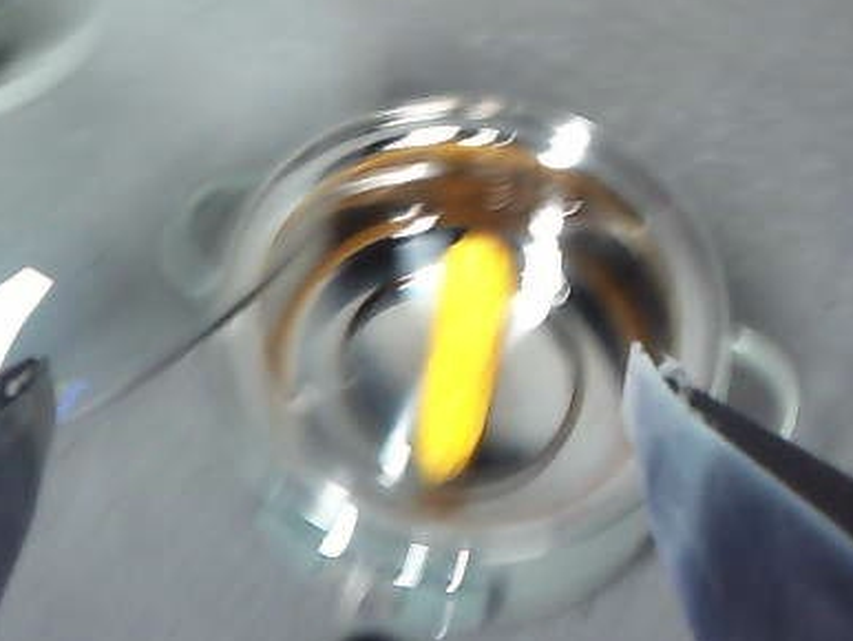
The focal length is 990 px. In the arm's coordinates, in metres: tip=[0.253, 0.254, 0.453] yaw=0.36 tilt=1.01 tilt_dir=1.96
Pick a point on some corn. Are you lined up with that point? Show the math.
Corn: at (462, 356)
Spot straight below the gripper: below the image
Offset right in the image ~ 0.041 m
Offset up in the image ~ 0.180 m
Image right, in the arm's axes = (cos(yaw), sin(yaw)) = (cos(0.36), sin(0.36)) = (0.936, 0.352)
Image up, in the arm's axes = (-sin(yaw), cos(yaw)) = (-0.352, 0.936)
Move = offset right * image right + offset up * image up = 0.041 * (0.936, 0.352) + 0.180 * (-0.352, 0.936) = (-0.025, 0.183) m
Target = tip + move = (0.253, 0.254) + (-0.025, 0.183) = (0.228, 0.437) m
Distance to move = sqrt((-0.025)**2 + 0.183**2) = 0.185 m
Lined up (within 0.02 m)? 0.185 >= 0.02, so no
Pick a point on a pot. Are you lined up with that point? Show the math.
Pot: at (672, 248)
Spot straight below the gripper: below the image
Offset right in the image ~ 0.139 m
Offset up in the image ~ 0.210 m
Image right, in the arm's axes = (cos(yaw), sin(yaw)) = (cos(0.36), sin(0.36)) = (0.936, 0.352)
Image up, in the arm's axes = (-sin(yaw), cos(yaw)) = (-0.352, 0.936)
Move = offset right * image right + offset up * image up = 0.139 * (0.936, 0.352) + 0.210 * (-0.352, 0.936) = (0.056, 0.245) m
Target = tip + move = (0.253, 0.254) + (0.056, 0.245) = (0.309, 0.499) m
Distance to move = sqrt(0.056**2 + 0.245**2) = 0.251 m
Lined up (within 0.02 m)? 0.251 >= 0.02, so no
